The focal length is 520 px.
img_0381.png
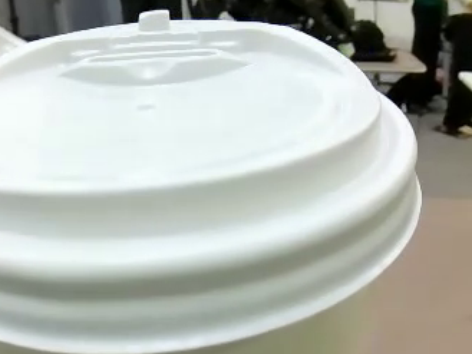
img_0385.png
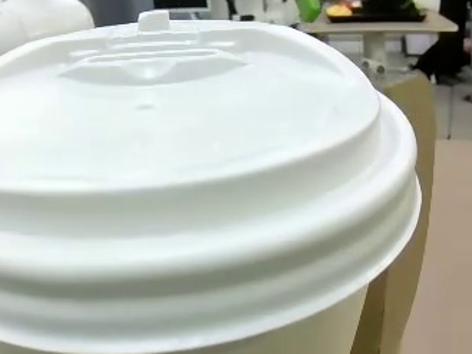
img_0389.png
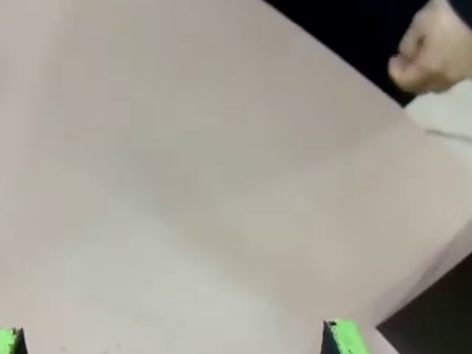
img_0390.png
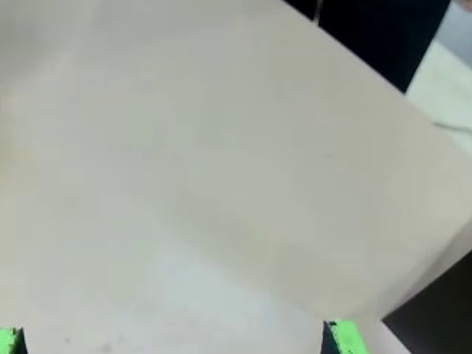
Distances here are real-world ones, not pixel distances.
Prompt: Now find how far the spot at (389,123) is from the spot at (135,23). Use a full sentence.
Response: The direct distance between the spot at (135,23) and the spot at (389,123) works out to 0.23 m.

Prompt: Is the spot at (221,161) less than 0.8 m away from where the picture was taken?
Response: yes

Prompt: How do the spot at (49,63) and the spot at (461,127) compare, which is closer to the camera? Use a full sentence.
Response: Looking at the spot at (49,63) and the spot at (461,127), what sits nearer the lens is the spot at (49,63).

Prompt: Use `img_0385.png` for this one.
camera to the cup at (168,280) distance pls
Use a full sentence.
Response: The camera is separated from the cup at (168,280) by 0.06 m.

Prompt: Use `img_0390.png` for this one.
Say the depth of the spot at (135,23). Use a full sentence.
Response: From where the picture was taken, the spot at (135,23) is about 0.44 m away.

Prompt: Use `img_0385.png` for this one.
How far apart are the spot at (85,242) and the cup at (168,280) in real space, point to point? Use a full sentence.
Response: Measured point to point, the spot at (85,242) and the cup at (168,280) are 0.01 m apart.

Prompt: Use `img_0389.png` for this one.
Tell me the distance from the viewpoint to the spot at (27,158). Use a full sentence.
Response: The distance from the camera to the spot at (27,158) is 0.37 m.

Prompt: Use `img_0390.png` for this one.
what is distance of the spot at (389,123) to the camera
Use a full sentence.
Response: The spot at (389,123) is at a depth of 0.41 m.

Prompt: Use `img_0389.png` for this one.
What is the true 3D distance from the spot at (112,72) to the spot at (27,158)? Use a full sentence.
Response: Going straight from the spot at (112,72) to the spot at (27,158) covers 0.10 m.

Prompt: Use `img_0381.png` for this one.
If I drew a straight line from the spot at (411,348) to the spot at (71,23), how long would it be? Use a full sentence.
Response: From the spot at (411,348) to the spot at (71,23) it is 4.78 m.

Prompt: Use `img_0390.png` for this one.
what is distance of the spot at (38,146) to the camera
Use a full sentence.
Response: The distance from the camera to the spot at (38,146) is 0.37 m.

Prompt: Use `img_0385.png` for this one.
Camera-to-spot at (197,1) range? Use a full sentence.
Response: From the lens, the spot at (197,1) is about 2.89 m away.

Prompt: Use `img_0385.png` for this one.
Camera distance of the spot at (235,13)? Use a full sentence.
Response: The estimated depth of the spot at (235,13) from the camera is 2.00 m.

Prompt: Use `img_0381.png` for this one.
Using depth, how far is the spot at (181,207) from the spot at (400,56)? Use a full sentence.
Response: Measured in 3D, the distance from the spot at (181,207) to the spot at (400,56) is 2.22 m.

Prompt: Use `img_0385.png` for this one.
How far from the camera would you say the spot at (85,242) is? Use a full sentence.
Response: In camera coordinates, the spot at (85,242) has a depth of 0.06 m.

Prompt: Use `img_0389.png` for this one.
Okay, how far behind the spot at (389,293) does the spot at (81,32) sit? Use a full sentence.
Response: How much farther the spot at (81,32) is than the spot at (389,293) from the camera: 0.10 m.

